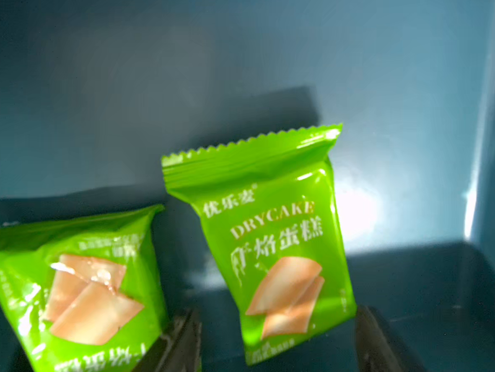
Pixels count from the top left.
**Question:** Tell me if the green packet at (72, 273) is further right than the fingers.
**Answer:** No

